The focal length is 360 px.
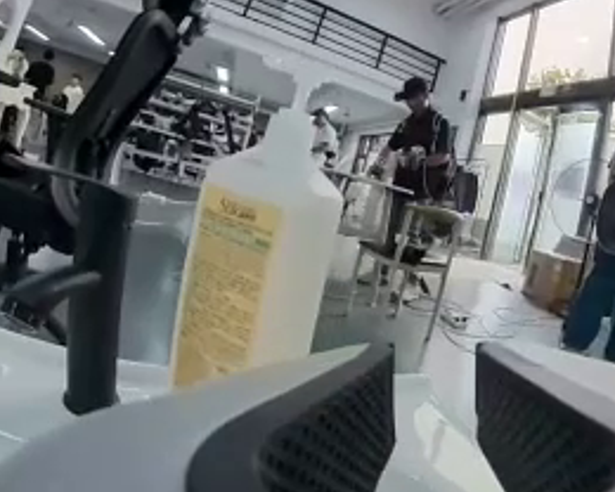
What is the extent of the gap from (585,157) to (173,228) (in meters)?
4.577

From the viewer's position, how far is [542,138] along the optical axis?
13.629 ft

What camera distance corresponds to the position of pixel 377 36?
5854 mm

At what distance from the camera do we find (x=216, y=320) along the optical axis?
0.885ft

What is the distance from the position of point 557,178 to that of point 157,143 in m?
6.065

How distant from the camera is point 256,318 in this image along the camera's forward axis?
0.255 metres

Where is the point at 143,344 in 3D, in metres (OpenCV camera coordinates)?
(-0.579, 0.347, 1.306)

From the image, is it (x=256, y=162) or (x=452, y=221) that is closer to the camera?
(x=256, y=162)

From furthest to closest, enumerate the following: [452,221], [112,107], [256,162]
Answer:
1. [452,221]
2. [112,107]
3. [256,162]

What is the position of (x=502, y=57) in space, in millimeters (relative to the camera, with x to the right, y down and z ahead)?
(3286, -3294, 5013)

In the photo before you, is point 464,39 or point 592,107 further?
point 464,39

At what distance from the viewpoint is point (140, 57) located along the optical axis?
96.7 cm

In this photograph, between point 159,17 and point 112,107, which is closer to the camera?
point 159,17

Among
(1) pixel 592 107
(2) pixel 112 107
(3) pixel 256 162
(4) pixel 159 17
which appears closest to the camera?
(3) pixel 256 162

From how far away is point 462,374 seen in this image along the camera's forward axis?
145.3 cm

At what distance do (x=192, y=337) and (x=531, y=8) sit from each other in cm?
678.6

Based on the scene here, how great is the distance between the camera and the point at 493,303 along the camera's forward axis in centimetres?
262.2

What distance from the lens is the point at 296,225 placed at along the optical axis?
0.809ft

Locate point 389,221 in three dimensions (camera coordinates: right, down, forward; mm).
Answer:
(477, -142, 2110)

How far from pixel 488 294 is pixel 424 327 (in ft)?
4.324

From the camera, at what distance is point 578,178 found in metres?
3.464

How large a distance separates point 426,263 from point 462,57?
18.883 feet

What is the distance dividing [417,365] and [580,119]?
4192 millimetres
